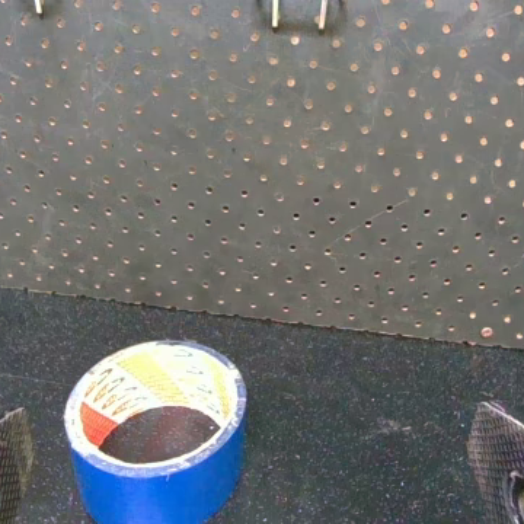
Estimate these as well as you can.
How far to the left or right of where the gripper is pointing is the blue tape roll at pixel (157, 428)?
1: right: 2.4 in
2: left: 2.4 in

2

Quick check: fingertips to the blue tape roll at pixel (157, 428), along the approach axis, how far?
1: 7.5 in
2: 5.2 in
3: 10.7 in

2

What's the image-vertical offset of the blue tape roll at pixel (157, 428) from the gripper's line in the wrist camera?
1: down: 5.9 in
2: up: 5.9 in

1

